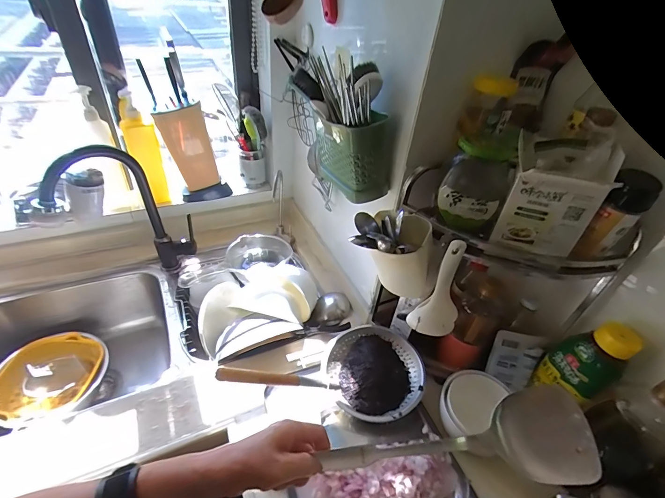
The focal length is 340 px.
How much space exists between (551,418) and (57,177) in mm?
857

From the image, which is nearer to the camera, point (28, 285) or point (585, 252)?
point (585, 252)

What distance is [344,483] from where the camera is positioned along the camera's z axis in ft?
1.646

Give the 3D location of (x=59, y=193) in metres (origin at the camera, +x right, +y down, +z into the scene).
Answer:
(-0.506, -0.104, 0.639)

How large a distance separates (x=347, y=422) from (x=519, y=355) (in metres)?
0.337

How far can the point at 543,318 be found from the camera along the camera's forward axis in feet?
2.021

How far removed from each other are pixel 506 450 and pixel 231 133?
0.992 metres

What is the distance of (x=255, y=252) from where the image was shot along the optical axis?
96.4cm

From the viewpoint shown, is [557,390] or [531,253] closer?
[557,390]

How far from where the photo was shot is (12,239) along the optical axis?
81.8cm

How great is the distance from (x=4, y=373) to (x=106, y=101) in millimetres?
649

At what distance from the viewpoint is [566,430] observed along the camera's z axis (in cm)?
37.2

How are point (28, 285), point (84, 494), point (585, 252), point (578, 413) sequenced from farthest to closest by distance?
point (28, 285) → point (585, 252) → point (578, 413) → point (84, 494)

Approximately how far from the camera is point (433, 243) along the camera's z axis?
1.677 feet

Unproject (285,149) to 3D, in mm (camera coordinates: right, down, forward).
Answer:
(-136, -287, 991)

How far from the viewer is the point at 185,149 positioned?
109.6cm

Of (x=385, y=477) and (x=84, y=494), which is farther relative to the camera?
(x=385, y=477)

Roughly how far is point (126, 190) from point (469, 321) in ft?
3.004

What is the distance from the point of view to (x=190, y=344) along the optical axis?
0.735 metres

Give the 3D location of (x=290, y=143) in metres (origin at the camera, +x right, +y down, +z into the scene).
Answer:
(-0.119, -0.299, 0.979)

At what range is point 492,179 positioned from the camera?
486 millimetres

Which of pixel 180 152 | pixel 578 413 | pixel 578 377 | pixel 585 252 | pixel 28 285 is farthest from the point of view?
pixel 180 152

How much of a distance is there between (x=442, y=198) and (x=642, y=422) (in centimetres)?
40.1
